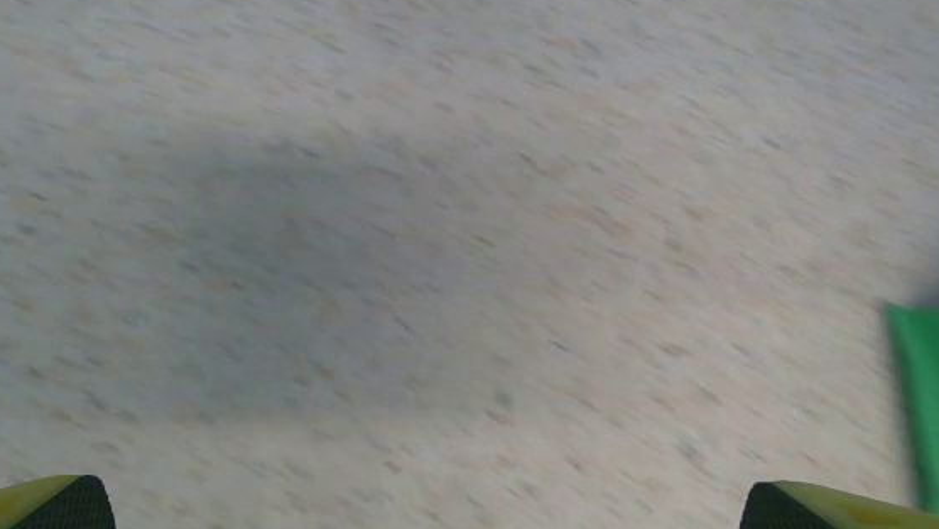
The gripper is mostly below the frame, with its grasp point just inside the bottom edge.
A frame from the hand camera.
<question>so is the green paper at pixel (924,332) left of the tool tip or what</question>
<answer>no</answer>
<question>In the approach direction, what's the distance between the fingertips and the green paper in cm? No need to be exact. Just the number.</question>
<answer>13</answer>
